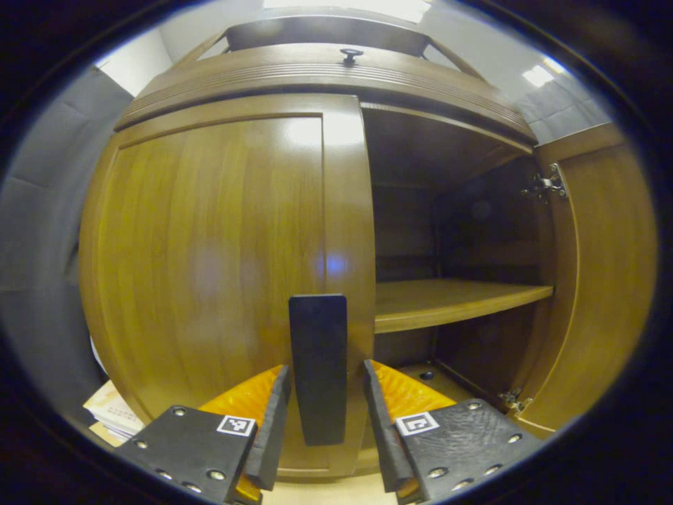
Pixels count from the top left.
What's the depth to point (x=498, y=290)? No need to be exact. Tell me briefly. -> Point (x=498, y=290) appears at a camera distance of 26 centimetres.
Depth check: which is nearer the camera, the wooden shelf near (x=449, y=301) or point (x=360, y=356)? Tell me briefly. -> For the wooden shelf near (x=449, y=301) versus point (x=360, y=356), closer to the camera is point (x=360, y=356).
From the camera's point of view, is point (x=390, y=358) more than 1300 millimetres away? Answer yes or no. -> No.
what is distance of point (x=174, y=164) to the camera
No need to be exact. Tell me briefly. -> Seen from the camera, point (x=174, y=164) lies at a depth of 14 centimetres.
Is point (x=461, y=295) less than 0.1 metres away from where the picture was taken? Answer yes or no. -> No.
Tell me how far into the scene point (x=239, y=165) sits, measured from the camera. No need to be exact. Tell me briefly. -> In this image, the depth of point (x=239, y=165) is roughly 15 centimetres.
